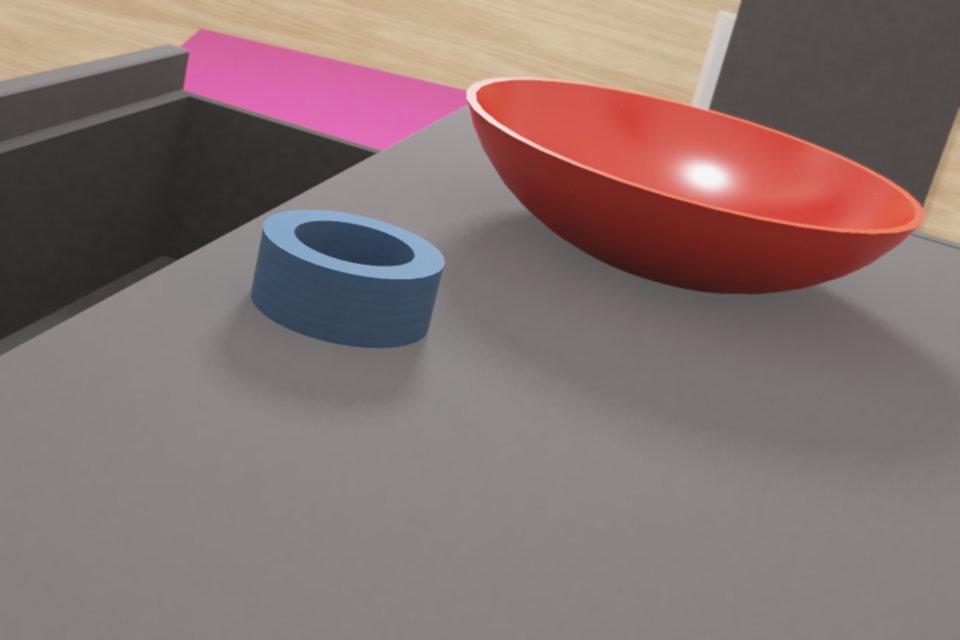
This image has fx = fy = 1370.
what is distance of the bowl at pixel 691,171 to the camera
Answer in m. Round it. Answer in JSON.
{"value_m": 0.54}
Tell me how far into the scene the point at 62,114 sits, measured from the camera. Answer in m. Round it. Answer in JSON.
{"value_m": 0.57}
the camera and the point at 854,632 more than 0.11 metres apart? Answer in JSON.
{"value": true}
